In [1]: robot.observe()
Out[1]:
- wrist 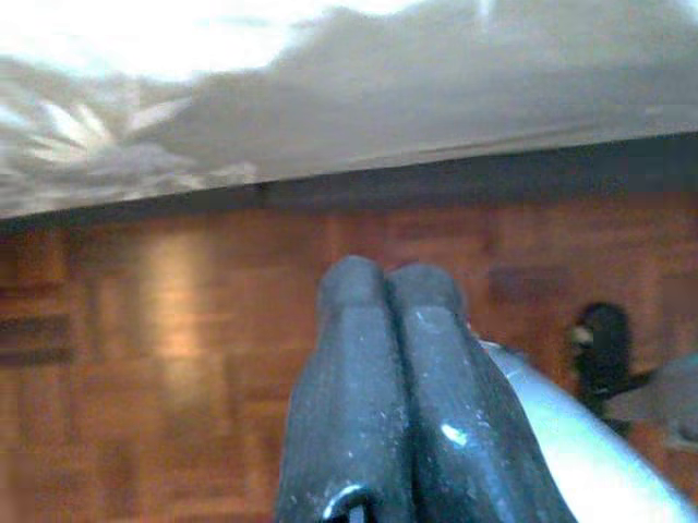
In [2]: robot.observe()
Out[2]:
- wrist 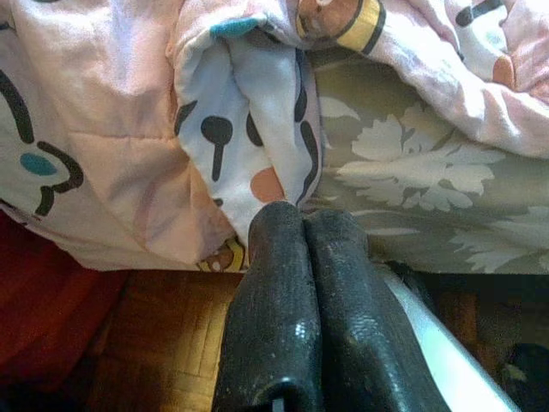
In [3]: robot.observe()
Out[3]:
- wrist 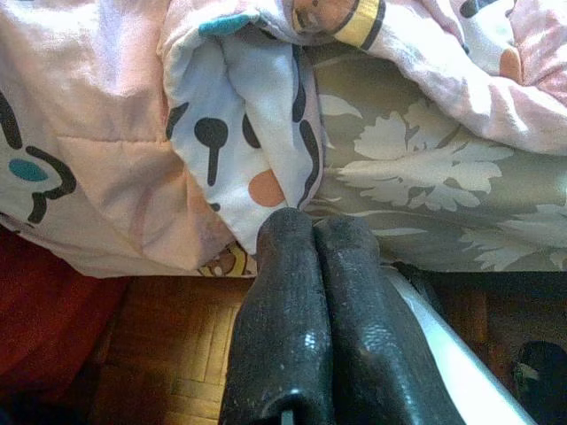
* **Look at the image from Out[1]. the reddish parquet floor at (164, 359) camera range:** 28.3 inches
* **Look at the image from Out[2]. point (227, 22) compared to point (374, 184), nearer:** Point (227, 22)
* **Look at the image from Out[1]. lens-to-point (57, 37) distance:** 10.2 inches
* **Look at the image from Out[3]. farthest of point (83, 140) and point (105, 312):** Point (105, 312)
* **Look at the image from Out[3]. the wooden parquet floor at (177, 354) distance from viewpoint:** 23.1 inches
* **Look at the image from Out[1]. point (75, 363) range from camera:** 28.9 inches
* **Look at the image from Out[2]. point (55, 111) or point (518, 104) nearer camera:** Point (518, 104)
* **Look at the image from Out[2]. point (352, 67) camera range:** 9.2 inches
